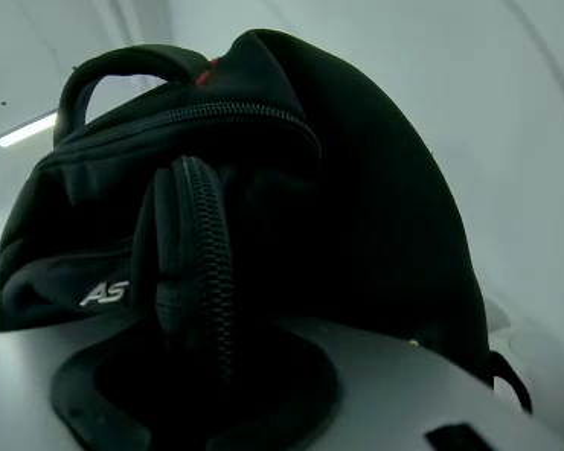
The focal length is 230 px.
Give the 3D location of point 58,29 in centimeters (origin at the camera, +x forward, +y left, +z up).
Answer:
(96.1, 190.2, 179.7)

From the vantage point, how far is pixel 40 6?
0.66 metres

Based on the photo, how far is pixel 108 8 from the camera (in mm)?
841

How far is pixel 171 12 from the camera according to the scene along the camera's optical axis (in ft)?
3.61

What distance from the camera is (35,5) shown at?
0.61 m

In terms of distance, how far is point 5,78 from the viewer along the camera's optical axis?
92.4cm

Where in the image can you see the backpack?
[328,218]

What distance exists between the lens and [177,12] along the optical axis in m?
0.98

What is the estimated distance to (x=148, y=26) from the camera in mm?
1269

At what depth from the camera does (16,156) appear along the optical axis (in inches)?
70.02
